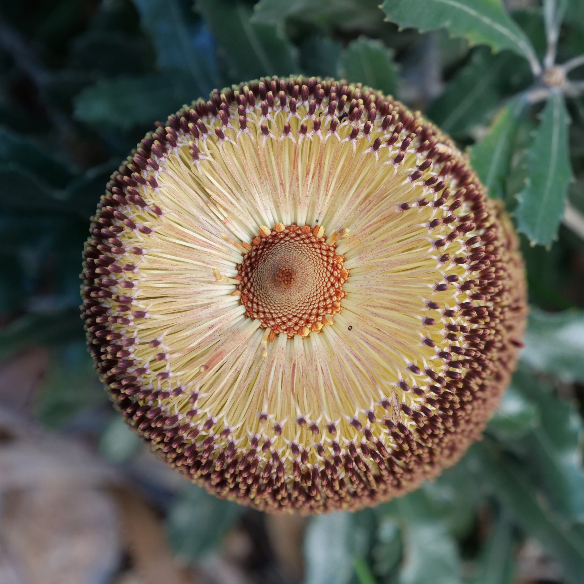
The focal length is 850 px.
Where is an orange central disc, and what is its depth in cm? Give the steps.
Pixel: (292, 280)
Edges: (287, 335), (299, 228)
Size in the image = √((299 − 287)² + (335 − 228)²) = 108 px
Physical size ≈ 2.2 cm
Depth = focal length × physical size / size in the image = 850 × 2.2 / 108 = 17.3 cm
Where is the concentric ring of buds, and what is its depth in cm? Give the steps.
Pixel: (303, 295)
Edges: (121, 168), (485, 421)
Size in the image = √((485 − 121)² + (421 − 168)²) = 443 px
Physical size ≈ 8.9 cm
Depth = focal length × physical size / size in the image = 850 × 8.9 / 443 = 17.1 cm
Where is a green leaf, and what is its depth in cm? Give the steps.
Pixel: (546, 175)
Edges: (536, 243), (559, 93)
Size in the image = √((559 − 536)² + (243 − 93)²) = 152 px
Physical size ≈ 3.7 cm
Depth = focal length × physical size / size in the image = 850 × 3.7 / 152 = 20.7 cm
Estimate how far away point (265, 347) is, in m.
0.169
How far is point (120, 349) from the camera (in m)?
0.171
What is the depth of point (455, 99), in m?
0.237
